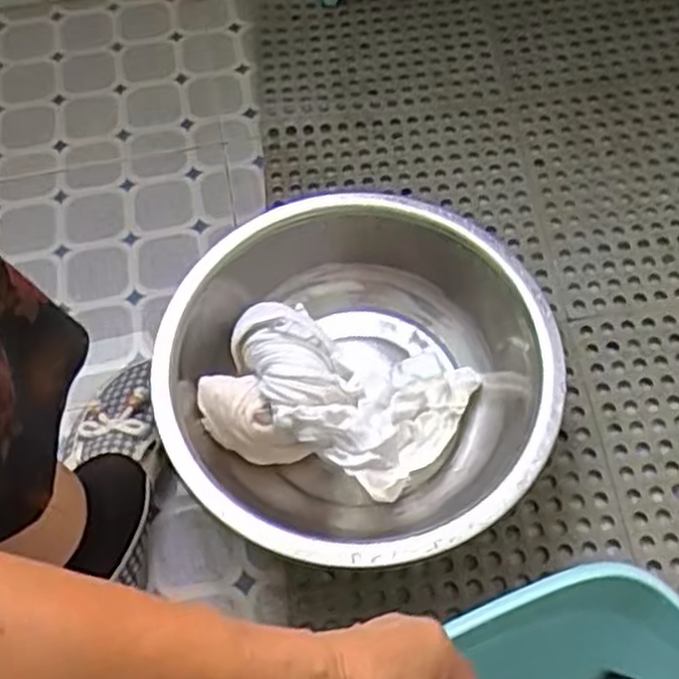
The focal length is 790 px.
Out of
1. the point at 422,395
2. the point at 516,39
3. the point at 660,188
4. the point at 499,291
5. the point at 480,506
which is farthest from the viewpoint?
the point at 516,39

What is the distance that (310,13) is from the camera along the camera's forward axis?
38.40 inches

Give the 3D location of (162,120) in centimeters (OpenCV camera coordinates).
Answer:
(-21.0, -25.9, 92.4)

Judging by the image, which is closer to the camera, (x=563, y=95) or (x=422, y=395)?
(x=422, y=395)

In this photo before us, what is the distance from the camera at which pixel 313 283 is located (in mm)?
737

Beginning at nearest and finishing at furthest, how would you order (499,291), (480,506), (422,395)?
(480,506)
(422,395)
(499,291)

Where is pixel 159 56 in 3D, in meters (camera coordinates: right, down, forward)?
(-0.226, -0.355, 0.976)

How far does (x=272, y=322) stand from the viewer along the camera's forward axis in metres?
0.65

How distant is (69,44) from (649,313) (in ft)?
2.58

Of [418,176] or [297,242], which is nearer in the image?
[297,242]

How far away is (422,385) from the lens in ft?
2.23

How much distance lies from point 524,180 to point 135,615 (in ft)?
2.15

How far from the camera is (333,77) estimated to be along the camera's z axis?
92.8 centimetres

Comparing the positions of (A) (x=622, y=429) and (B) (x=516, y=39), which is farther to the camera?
(B) (x=516, y=39)

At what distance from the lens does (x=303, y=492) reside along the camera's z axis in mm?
689

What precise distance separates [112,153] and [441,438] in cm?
52.2

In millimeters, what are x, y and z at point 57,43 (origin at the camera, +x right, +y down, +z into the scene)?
(-371, -389, 1017)

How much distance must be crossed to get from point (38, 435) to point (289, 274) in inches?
12.19

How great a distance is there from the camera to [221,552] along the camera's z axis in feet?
2.31

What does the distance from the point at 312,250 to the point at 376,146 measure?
217 mm

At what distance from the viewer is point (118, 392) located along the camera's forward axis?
714mm

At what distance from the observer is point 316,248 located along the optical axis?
72.6 centimetres

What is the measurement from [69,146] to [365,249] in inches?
16.30
